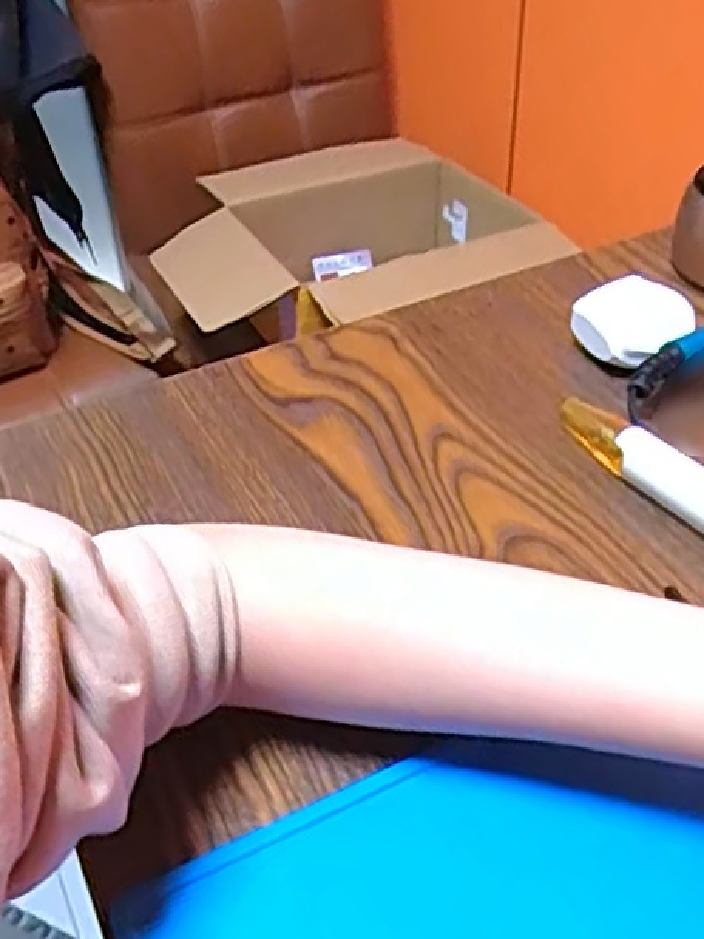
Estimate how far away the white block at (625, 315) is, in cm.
47.4
